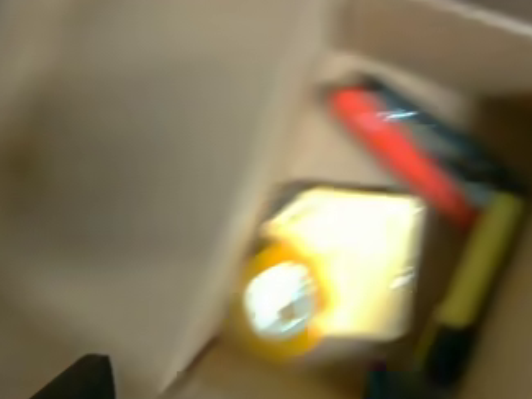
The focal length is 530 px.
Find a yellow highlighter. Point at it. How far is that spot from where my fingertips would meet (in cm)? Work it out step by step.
Where the fingertips would meet: at (227, 383), depth: about 9.5 cm
Yellow highlighter: at (446, 344), depth: about 28.0 cm
Ahead = object depth - fingertip depth = 28.0 - 9.5 = 18.5 cm
Right of the fingertips: about 11.4 cm
Down from the fingertips: about 4.5 cm
Straight-line distance = sqrt(ahead^2 + right^2 + down^2) = sqrt(18.5^2 + 11.4^2 + 4.5^2) = 22.2 cm
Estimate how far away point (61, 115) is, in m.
0.34
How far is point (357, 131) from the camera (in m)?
0.31
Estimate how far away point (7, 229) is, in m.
0.34
